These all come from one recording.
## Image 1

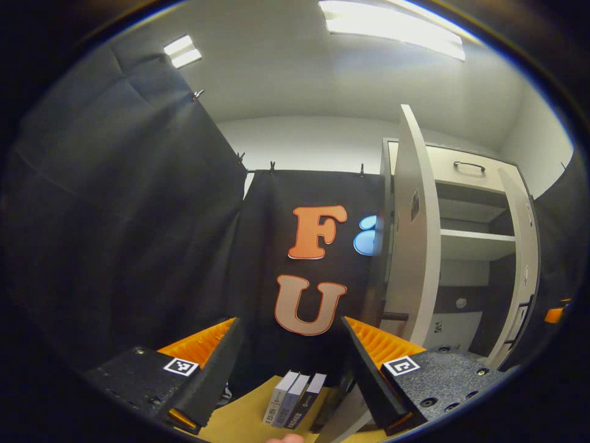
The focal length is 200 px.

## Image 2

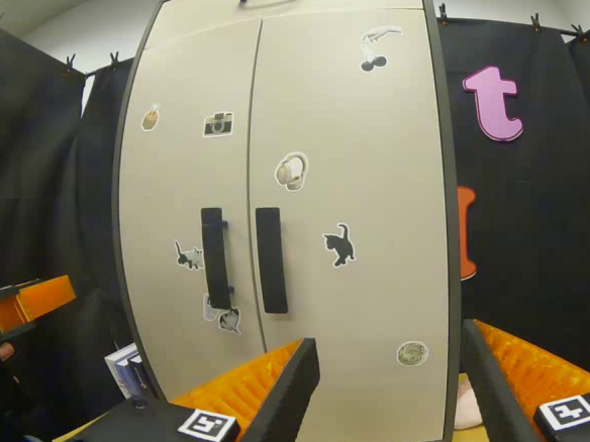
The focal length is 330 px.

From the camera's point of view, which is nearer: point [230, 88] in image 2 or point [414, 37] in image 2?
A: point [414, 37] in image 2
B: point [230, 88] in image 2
A: point [414, 37] in image 2
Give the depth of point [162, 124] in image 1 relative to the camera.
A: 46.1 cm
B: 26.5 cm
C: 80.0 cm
A: 46.1 cm
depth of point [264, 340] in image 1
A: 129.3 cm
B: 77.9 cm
B: 77.9 cm
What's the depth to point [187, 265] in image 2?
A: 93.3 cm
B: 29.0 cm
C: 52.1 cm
C: 52.1 cm
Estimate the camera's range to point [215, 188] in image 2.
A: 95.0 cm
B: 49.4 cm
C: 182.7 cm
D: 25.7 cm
B: 49.4 cm
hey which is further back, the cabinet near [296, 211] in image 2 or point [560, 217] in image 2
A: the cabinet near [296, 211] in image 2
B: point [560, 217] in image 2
B: point [560, 217] in image 2
